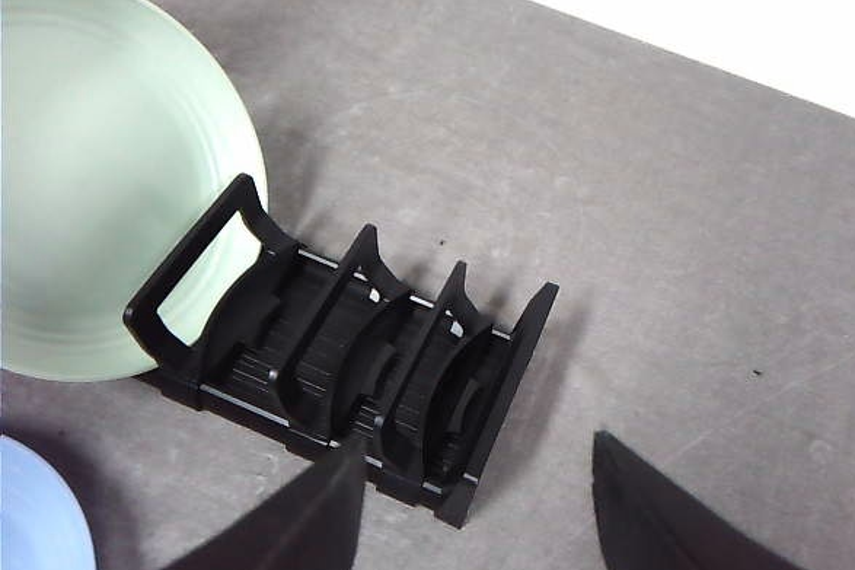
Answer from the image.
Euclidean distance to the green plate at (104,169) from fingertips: 32 centimeters.
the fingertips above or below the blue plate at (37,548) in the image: Above.
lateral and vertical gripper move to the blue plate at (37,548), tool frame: Left 21 centimeters and down 15 centimeters.
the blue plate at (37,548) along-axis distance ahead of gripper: 14 centimeters.
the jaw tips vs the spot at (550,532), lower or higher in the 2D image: Higher.
